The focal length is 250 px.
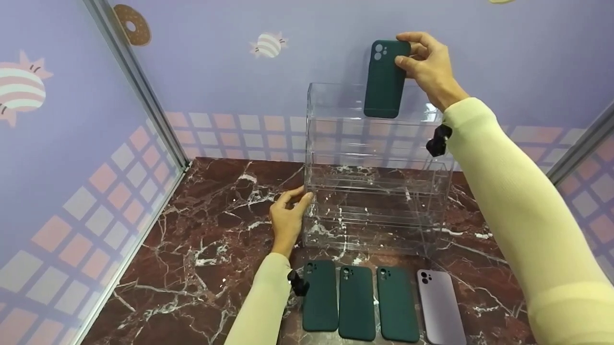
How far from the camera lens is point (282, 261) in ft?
1.583

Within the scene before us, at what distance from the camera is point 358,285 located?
570 mm

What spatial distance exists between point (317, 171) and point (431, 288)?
0.453 m

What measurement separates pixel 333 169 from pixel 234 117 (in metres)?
0.350

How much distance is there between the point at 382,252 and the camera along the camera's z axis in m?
0.627

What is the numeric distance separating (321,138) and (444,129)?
411mm

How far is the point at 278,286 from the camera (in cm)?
45.3

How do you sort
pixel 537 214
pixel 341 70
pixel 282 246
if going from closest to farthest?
pixel 537 214 → pixel 282 246 → pixel 341 70

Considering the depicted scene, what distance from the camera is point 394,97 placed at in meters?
0.526

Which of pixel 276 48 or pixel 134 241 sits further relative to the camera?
pixel 134 241

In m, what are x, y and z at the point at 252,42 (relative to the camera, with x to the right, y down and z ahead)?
(-0.137, -0.323, 0.603)

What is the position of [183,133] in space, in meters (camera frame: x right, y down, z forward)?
(-0.415, -0.146, 0.831)

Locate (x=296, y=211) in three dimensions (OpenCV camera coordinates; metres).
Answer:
(-0.027, 0.073, 0.544)

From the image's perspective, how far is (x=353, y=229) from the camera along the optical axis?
674 millimetres

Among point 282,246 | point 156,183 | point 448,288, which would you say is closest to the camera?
point 282,246

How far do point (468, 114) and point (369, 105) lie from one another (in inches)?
8.06

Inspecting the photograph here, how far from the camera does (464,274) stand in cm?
58.6

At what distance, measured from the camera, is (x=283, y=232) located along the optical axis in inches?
20.39

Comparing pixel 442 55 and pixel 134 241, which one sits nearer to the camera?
pixel 442 55

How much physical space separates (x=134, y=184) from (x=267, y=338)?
0.572 metres

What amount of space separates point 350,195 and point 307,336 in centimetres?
38.4

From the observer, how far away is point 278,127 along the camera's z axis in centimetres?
76.6

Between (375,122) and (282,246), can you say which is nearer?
(282,246)
